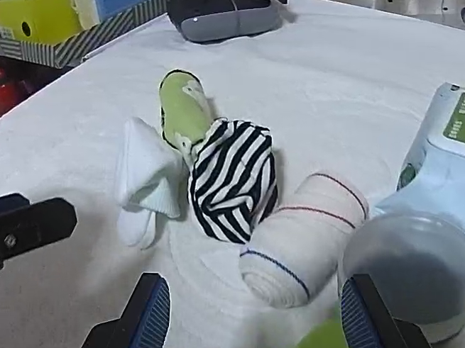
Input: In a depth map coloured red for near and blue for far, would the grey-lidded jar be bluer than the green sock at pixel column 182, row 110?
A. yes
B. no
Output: B
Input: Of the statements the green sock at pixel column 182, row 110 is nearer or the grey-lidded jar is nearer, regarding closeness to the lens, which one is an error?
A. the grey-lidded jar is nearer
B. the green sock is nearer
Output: B
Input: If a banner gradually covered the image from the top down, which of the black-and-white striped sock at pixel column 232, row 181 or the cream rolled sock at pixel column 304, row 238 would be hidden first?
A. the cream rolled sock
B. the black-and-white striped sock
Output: B
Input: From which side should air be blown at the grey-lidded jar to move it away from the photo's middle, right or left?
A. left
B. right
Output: A
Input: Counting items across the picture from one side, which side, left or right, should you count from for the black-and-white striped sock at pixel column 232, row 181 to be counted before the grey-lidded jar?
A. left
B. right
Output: A
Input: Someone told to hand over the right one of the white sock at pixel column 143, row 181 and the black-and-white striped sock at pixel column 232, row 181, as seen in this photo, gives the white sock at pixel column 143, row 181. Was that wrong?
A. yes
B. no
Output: A
